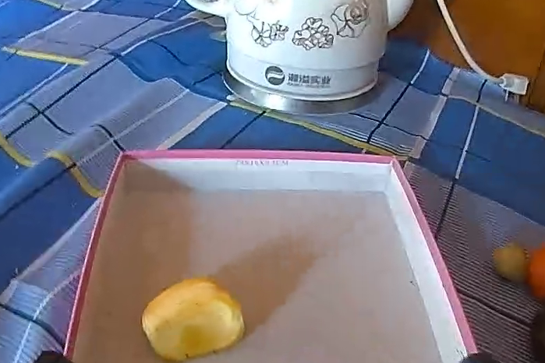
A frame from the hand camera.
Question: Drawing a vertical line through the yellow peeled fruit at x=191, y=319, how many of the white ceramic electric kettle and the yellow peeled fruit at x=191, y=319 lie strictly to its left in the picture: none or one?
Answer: none

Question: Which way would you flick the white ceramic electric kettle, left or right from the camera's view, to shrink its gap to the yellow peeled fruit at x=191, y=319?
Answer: left

